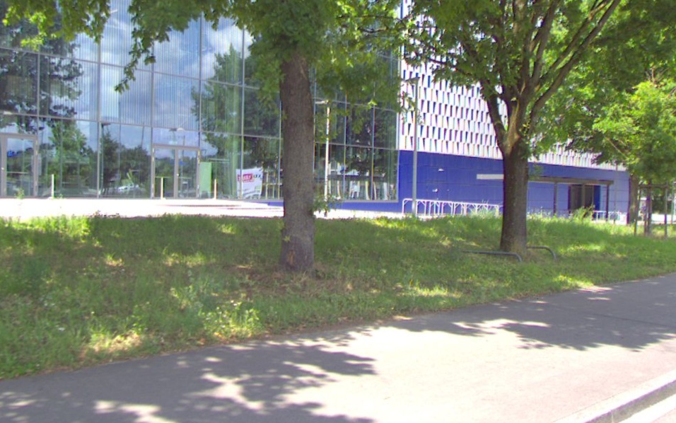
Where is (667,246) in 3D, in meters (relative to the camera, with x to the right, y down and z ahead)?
(8.68, 0.91, 20.94)

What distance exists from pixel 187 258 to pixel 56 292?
163 inches

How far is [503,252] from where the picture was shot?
16.8 m

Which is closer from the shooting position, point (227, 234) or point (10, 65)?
point (227, 234)

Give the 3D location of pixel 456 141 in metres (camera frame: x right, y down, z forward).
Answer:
(7.55, -4.45, 48.42)

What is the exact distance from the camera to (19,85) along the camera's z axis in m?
33.8

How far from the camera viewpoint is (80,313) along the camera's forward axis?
6913 millimetres

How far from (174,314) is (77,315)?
3.29 ft

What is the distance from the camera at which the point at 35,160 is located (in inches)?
952

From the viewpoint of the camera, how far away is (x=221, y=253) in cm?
1252

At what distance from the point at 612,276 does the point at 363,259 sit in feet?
15.6

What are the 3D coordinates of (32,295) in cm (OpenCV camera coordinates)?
(-342, 91, 743)

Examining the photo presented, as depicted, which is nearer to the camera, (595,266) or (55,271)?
(55,271)

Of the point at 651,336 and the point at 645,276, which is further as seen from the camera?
the point at 645,276

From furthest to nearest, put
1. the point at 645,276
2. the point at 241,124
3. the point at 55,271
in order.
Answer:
1. the point at 241,124
2. the point at 645,276
3. the point at 55,271

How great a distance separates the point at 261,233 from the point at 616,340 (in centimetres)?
847

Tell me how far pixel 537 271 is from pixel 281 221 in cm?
556

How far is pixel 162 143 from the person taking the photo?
28809mm

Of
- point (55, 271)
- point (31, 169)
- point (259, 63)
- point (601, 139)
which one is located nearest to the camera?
point (259, 63)

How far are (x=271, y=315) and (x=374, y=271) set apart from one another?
493cm

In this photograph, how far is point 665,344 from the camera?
8.08 metres

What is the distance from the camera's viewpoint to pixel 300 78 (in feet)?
35.9

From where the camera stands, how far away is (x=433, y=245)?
17394mm
